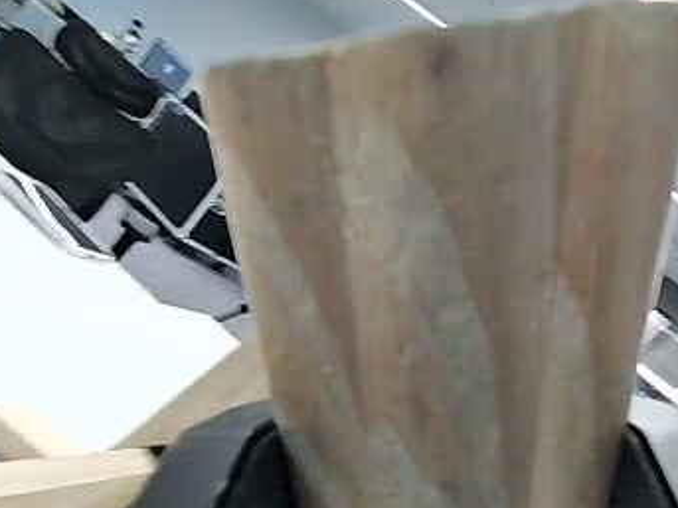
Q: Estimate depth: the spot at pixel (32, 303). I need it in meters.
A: 0.625 meters.
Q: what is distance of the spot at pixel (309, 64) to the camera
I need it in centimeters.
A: 6.2 centimeters.
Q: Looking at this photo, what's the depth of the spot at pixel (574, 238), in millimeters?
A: 59 millimeters.
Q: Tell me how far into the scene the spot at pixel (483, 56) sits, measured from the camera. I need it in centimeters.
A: 5.6 centimeters.
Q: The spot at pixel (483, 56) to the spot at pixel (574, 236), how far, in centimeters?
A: 1.9 centimeters.
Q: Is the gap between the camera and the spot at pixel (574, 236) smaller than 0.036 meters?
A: No.
